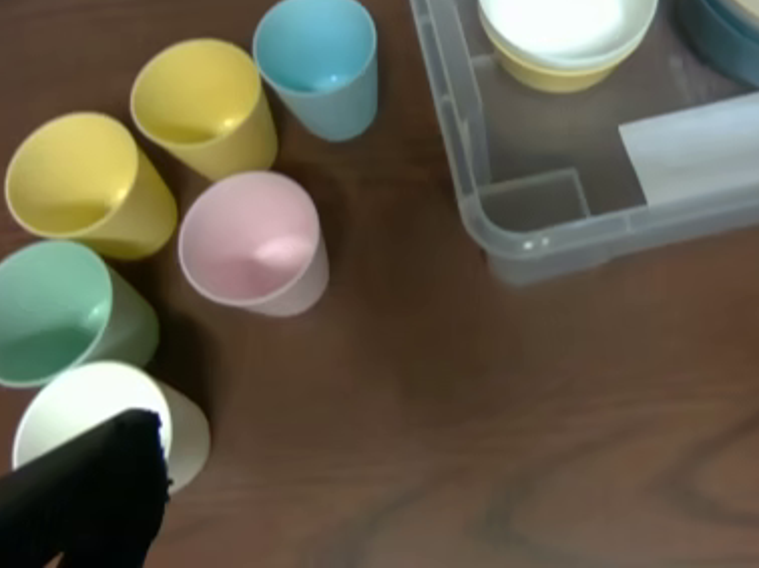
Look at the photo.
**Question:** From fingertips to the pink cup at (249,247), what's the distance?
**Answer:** 13.7 in

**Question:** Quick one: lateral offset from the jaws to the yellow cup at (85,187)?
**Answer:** left by 9.5 in

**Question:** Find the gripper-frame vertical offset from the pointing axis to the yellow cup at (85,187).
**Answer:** down by 3.9 in

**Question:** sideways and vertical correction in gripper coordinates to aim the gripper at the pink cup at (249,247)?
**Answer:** left by 5.4 in, down by 5.3 in

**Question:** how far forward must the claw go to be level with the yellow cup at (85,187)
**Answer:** 12.0 in

